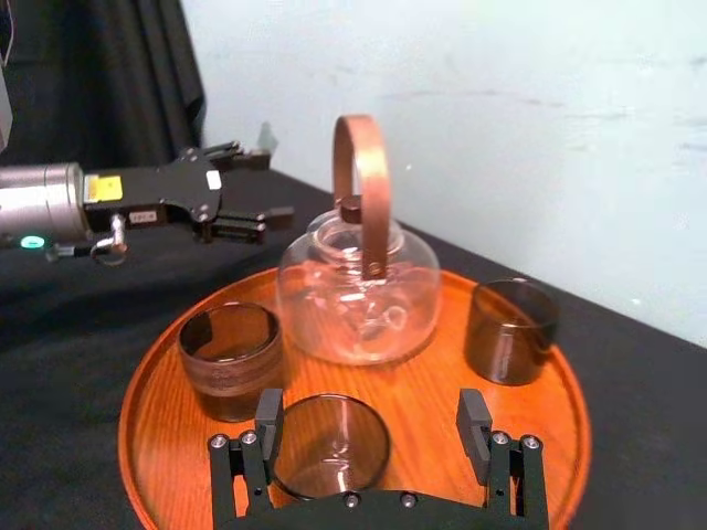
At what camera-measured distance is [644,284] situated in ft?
1.31

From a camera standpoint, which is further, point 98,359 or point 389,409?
point 98,359

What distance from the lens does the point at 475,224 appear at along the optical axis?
0.52 meters

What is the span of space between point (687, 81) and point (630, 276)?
17.0 cm

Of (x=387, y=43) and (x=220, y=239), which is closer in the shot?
(x=220, y=239)

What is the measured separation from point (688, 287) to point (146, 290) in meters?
0.52

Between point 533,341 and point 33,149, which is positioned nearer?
point 533,341

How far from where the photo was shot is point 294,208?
0.66 meters

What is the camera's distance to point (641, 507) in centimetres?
25.3

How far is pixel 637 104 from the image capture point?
0.35m

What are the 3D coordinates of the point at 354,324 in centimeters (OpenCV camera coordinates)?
(-0.2, 3.8, 31.8)

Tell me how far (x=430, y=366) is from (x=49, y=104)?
2.944 feet

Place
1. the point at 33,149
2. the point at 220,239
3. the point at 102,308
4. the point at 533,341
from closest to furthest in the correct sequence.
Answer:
the point at 533,341 → the point at 220,239 → the point at 102,308 → the point at 33,149

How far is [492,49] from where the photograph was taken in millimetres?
431

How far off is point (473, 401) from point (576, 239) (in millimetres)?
328

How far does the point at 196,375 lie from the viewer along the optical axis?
11.17 inches

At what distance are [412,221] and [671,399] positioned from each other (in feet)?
1.18

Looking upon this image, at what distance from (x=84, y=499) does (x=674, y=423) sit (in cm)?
39.2

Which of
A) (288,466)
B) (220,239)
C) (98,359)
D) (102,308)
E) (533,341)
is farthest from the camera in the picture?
(102,308)

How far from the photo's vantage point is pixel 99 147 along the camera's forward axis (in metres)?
0.92

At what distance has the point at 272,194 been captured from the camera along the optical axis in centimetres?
70.2

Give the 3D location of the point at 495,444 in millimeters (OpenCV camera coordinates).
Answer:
(49, 61, 153)

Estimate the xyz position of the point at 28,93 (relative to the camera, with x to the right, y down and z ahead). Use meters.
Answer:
(-0.607, -0.331, 0.798)
